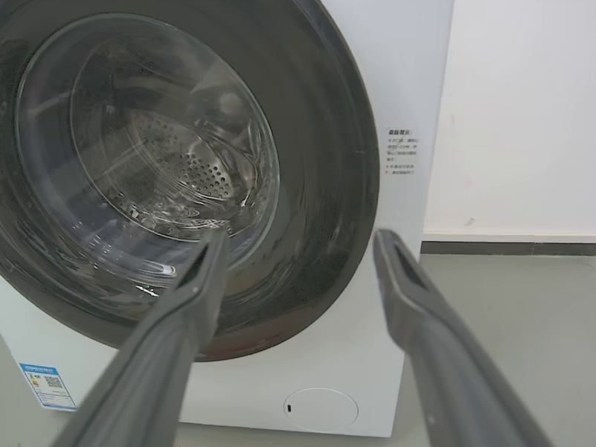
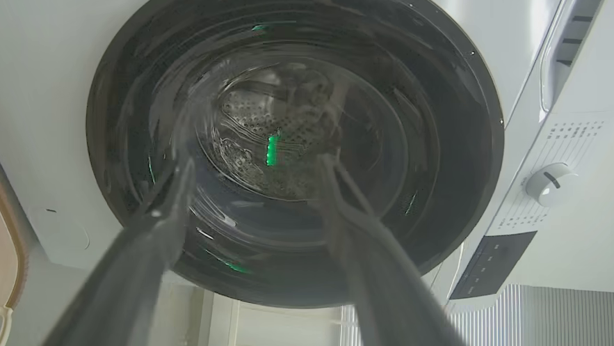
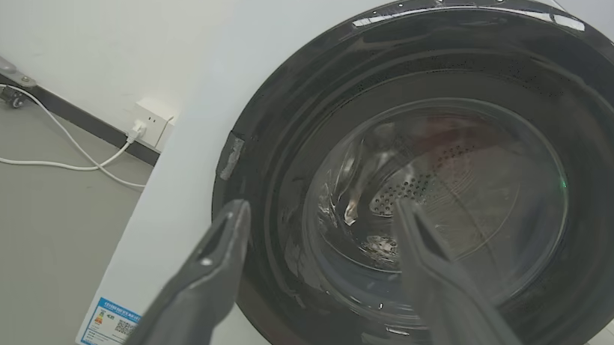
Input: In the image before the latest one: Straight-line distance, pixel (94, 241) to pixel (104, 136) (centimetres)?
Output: 26.6 cm
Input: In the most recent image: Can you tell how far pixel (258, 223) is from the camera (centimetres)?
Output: 41.8 cm
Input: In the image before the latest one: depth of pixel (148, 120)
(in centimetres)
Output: 40.3 cm
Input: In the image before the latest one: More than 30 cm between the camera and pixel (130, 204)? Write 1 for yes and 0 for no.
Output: 1
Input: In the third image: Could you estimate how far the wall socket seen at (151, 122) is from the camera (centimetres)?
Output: 107.1 cm
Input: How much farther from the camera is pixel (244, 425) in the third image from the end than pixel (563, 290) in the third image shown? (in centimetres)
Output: 19.6 cm
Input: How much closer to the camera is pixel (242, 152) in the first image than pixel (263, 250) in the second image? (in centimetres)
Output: 11.5 cm
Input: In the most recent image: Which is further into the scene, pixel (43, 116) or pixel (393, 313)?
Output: Pixel (43, 116)
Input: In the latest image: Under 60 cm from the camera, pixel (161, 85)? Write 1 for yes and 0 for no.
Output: 0
